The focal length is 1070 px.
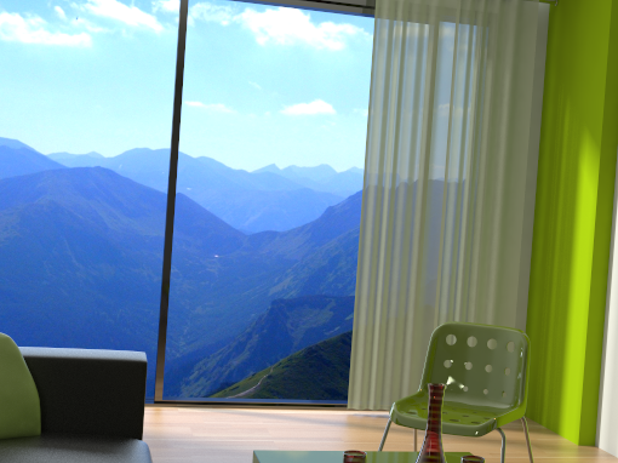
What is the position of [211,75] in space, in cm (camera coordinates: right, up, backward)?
(-110, 178, -1246)

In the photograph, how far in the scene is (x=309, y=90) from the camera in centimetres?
1253

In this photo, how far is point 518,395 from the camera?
443 centimetres

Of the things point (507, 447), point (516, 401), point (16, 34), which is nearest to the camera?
point (516, 401)

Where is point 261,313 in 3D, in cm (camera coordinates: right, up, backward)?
(-55, -95, -1259)

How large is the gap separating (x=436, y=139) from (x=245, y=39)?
6476mm

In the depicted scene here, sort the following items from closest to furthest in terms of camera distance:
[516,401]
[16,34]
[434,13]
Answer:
[516,401], [434,13], [16,34]

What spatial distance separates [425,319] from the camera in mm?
6436

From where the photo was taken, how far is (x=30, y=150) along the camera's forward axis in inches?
474

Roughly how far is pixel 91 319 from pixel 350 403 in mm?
6473

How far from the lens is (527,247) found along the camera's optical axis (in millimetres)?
6668

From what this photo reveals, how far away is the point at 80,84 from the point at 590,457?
822 cm

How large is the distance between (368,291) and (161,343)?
4.06 ft

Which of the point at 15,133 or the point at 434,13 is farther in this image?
the point at 15,133

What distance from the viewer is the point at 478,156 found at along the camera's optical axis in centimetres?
649

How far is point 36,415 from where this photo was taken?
3.75 meters

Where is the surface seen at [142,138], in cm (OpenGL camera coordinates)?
(-186, 104, -1235)

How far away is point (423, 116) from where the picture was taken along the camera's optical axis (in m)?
6.39

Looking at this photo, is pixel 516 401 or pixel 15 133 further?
pixel 15 133

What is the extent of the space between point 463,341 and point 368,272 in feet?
5.75

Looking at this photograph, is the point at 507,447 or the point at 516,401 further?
the point at 507,447

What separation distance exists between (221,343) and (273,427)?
6.74 metres

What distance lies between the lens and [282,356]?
12.6 metres
